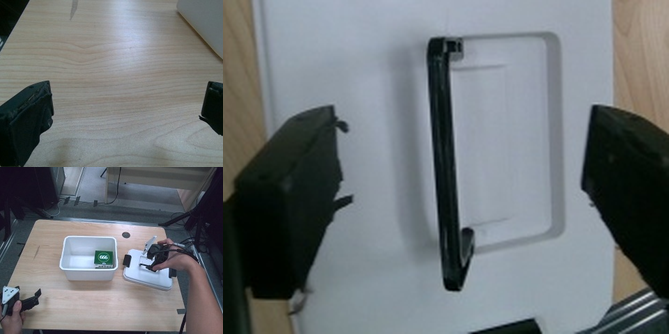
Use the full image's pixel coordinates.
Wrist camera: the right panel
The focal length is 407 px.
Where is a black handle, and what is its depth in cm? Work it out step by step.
Position in the image: (442, 159)
Edge pixels: (444, 37), (458, 288)
Size in the image = sqrt((458 - 444)**2 + (288 - 37)**2) = 251 px
Real size ~ 10.3 cm
Distance = focal length * real size / size in the image = 407 * 10.3 / 251 = 16.7 cm
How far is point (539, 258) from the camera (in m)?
0.222
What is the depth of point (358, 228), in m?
0.193
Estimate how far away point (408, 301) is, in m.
0.205
